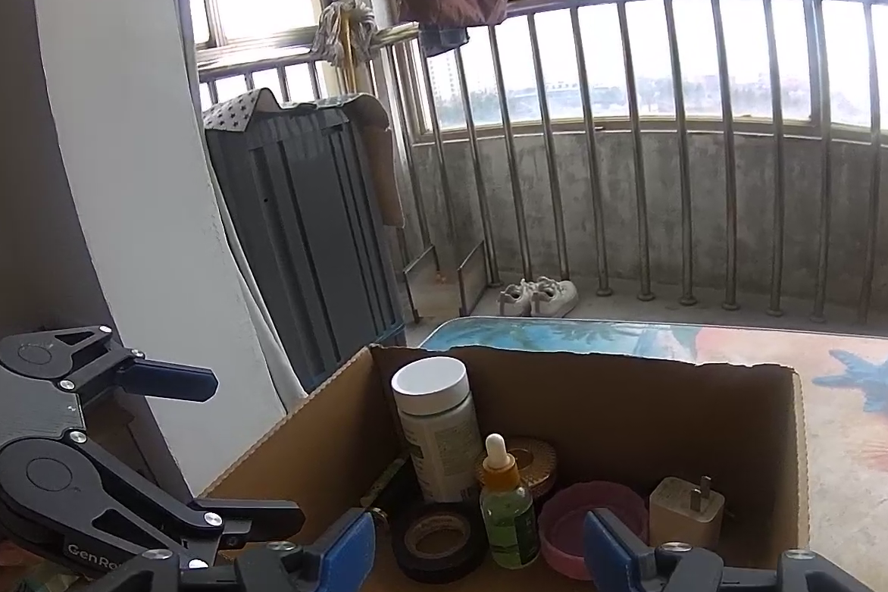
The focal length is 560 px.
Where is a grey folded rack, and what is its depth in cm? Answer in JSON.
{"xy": [304, 232], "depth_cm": 122.2}
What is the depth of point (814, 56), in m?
1.105
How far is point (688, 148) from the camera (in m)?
1.464
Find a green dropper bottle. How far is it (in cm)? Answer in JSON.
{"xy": [506, 505], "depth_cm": 30.7}
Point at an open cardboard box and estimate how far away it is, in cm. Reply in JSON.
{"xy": [304, 421], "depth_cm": 33.5}
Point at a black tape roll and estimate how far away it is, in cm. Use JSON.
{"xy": [442, 540], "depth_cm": 34.6}
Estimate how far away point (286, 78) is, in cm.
165.1
